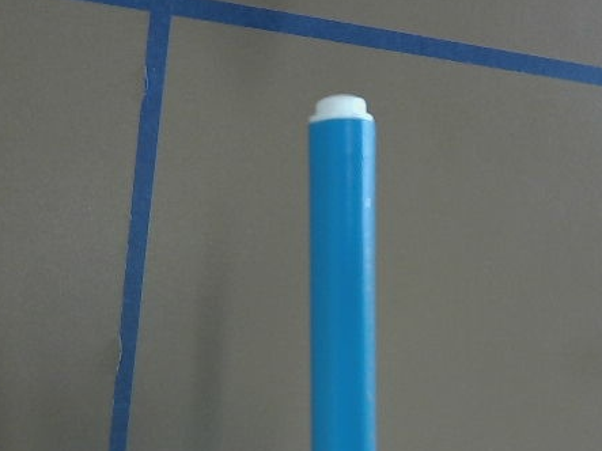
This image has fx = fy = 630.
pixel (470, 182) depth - 38cm.
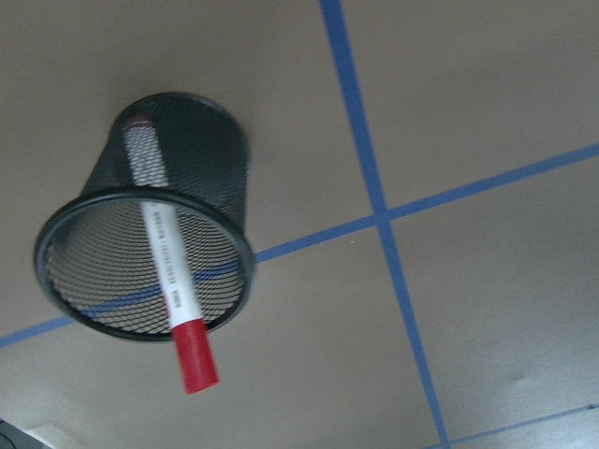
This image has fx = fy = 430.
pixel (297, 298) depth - 37cm.
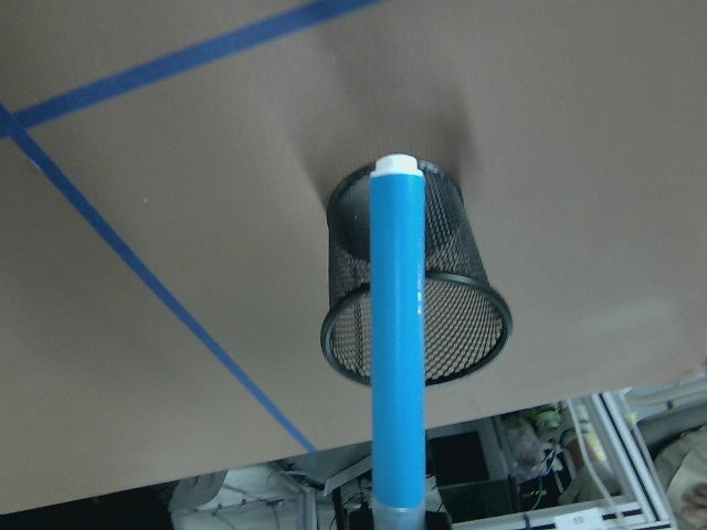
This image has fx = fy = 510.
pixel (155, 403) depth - 45cm.
